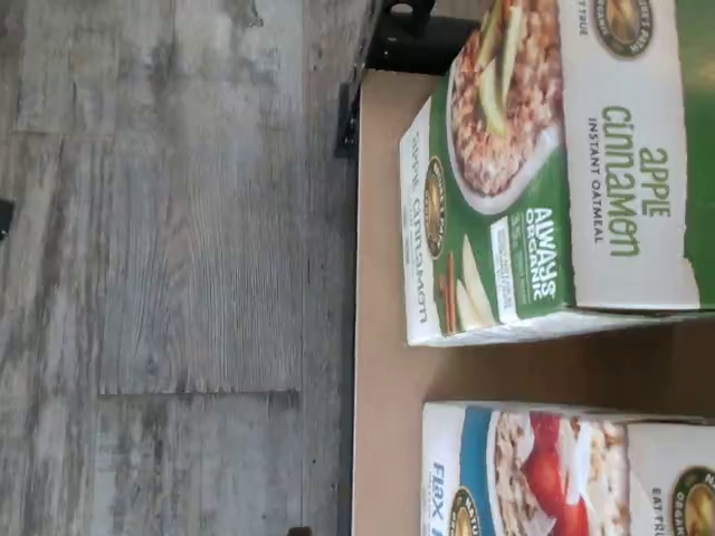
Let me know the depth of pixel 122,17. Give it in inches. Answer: Somewhere near 19.4 inches.
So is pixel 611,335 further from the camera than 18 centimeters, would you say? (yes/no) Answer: yes
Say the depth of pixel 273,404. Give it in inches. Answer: It's 18.1 inches away.
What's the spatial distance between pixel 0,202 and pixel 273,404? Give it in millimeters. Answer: Straight line: 229 millimeters.
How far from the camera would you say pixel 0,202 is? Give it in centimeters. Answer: 45.9 centimeters, roughly.
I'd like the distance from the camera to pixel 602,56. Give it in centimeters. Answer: 21.6 centimeters.
